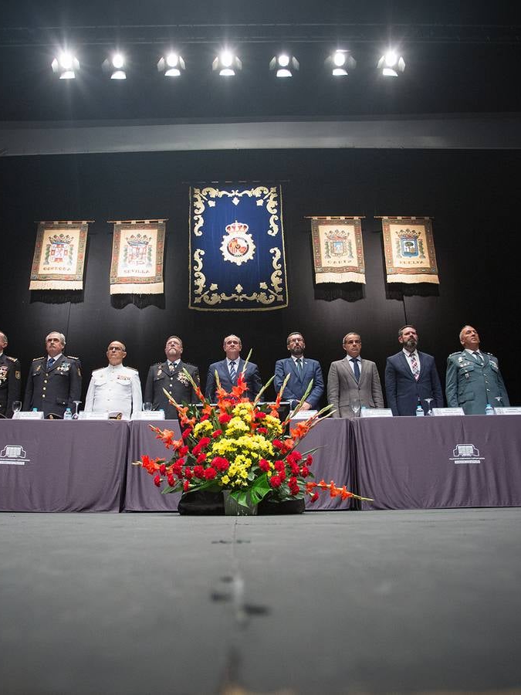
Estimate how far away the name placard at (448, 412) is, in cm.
321.7
